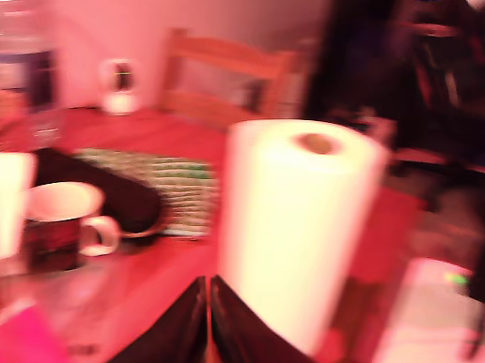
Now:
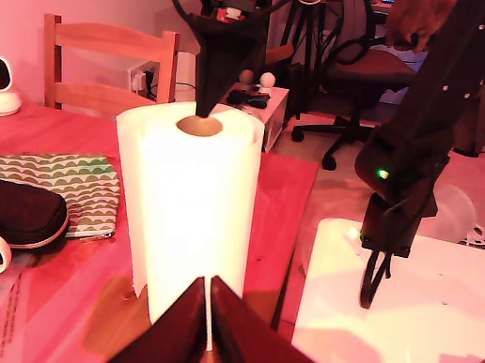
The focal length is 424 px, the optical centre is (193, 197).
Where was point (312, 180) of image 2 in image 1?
[412, 218]
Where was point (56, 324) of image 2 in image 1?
[145, 309]
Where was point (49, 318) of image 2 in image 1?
[139, 303]
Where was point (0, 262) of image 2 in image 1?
[109, 244]
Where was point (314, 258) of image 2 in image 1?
[406, 298]
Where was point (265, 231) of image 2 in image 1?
[356, 261]
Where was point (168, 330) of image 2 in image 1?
on the gripper
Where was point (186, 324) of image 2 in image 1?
on the gripper
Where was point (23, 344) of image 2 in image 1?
[115, 322]
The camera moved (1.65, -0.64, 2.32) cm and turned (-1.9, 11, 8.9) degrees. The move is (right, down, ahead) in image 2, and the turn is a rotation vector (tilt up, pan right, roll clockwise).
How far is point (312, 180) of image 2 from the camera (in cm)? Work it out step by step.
Match in image 1: (412, 218)
Lens distortion: small
With the camera's turn undone = (412, 218) rotated by (1.9, -11, -8.9) degrees = (317, 177)
Parallax in x = 317 − 312 = 5 px, too small to triangulate
Depth by eye ≈ 71.3 cm
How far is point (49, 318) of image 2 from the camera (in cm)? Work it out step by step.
Match in image 1: (139, 303)
Lens distortion: small
With the camera's turn undone = (139, 303) rotated by (1.9, -11, -8.9) degrees = (71, 306)
Parallax in x = 71 − 49 = 22 px
Pixels from centre = 71 − 193 = -122 px
Depth = (focal length × move right − pixels from centre × move ahead) ÷ parallax = (424 × 1.65 − (-122) × 2.32) ÷ 22 = (699.6 − (-283.04)) ÷ 22 = 982.64 ÷ 22 = 44.7 cm
